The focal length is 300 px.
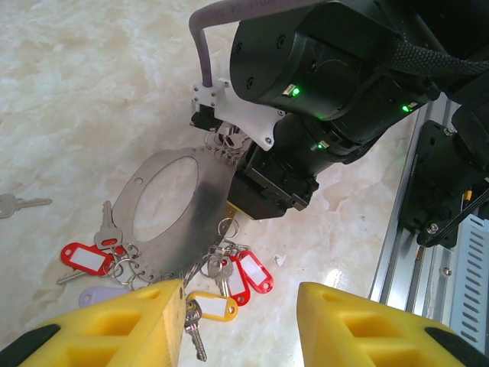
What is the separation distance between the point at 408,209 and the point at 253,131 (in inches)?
9.84

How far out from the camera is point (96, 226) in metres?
0.30

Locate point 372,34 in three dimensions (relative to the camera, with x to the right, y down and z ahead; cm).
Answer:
(6.1, -7.0, 13.7)

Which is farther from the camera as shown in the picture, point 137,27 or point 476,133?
point 137,27

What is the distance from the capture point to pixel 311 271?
318 millimetres

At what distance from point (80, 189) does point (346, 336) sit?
0.32 meters

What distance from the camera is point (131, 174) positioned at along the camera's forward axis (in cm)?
33.4

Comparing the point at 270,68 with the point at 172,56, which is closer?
the point at 270,68

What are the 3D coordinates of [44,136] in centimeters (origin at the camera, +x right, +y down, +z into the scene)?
(-22.0, -5.6, 33.7)

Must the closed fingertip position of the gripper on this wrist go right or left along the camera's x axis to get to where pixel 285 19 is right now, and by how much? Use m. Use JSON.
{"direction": "right", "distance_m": 0.020}

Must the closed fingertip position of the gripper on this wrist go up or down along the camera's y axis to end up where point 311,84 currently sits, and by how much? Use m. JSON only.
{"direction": "up", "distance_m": 0.084}

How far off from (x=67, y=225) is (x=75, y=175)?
0.06 m

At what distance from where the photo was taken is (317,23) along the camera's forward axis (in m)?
0.13

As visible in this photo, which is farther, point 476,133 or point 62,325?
point 476,133

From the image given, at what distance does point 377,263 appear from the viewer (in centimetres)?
33.7

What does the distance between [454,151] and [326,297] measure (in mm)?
363

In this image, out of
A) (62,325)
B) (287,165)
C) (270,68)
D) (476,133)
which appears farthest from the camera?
(476,133)

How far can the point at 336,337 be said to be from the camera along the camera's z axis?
6.1cm

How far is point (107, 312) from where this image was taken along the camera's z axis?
2.83 inches

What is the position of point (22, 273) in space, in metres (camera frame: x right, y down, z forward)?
(-0.196, 0.079, 0.269)

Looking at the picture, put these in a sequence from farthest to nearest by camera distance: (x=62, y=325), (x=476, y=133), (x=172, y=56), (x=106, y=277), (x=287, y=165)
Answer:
(x=172, y=56) > (x=476, y=133) > (x=106, y=277) > (x=287, y=165) > (x=62, y=325)

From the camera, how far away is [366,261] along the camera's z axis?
0.34m

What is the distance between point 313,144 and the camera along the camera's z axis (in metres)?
0.22

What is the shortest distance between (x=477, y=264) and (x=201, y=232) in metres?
0.33

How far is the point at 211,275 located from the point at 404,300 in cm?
21.0

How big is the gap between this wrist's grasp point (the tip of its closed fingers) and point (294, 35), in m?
0.11

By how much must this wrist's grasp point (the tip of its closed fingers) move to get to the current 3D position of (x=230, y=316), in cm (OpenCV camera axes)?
(-0.9, 8.8, 18.7)
